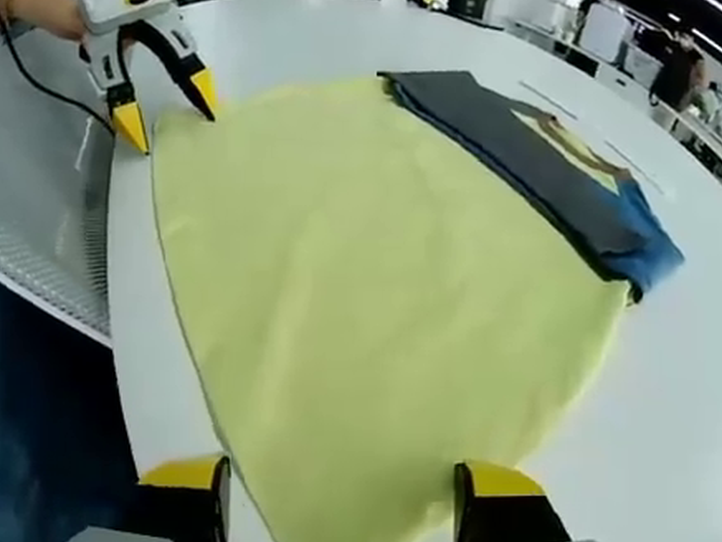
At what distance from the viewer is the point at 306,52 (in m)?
0.43

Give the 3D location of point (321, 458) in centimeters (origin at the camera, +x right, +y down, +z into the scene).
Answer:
(-1.4, 6.8, 11.4)

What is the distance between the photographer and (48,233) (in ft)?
0.45

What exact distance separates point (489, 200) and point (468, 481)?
18.7cm

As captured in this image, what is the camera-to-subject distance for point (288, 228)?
0.614 ft

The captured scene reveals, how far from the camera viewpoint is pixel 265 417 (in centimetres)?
12.1

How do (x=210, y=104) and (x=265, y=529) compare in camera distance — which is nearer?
(x=265, y=529)

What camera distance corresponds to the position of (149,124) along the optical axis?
26.9 cm

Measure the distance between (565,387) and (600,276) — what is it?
9.6cm

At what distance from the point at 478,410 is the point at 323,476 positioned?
0.07m

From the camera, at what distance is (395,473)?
113mm

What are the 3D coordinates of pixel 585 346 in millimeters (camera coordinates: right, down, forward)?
(122, 38, 158)

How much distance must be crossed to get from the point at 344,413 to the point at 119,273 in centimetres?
14.2

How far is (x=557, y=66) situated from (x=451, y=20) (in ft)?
1.33

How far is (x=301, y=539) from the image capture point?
93 millimetres

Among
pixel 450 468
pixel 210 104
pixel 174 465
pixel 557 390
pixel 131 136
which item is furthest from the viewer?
pixel 210 104

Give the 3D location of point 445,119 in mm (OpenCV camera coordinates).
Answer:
(79, -141, 297)

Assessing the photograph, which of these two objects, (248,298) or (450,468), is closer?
(450,468)

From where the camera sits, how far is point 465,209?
0.22 metres

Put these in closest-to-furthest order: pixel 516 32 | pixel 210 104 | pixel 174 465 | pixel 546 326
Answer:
pixel 174 465, pixel 546 326, pixel 210 104, pixel 516 32

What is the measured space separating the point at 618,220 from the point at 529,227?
0.364 ft

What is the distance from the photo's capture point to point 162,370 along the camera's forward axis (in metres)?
0.13

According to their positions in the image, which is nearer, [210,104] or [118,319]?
[118,319]
